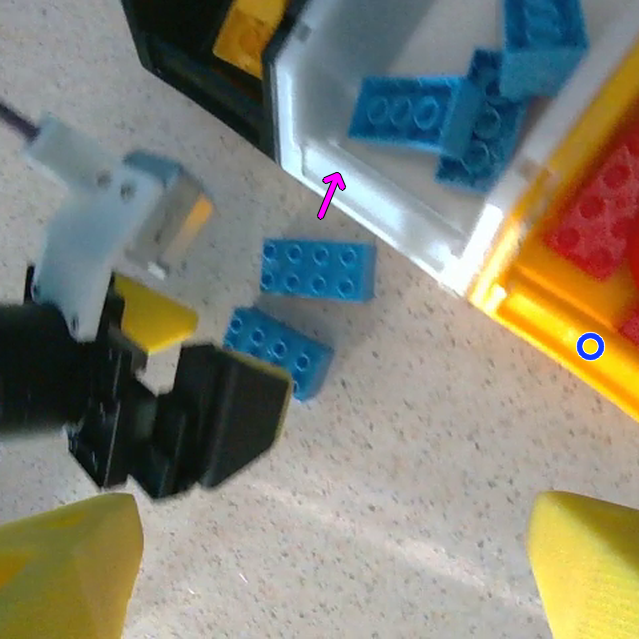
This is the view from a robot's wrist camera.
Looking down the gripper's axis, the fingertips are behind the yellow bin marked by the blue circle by five inches.
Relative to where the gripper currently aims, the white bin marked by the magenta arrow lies zero inches to the right and one inch up.
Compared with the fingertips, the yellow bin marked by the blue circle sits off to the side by four inches to the right.
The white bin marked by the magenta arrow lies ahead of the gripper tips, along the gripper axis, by eight inches.
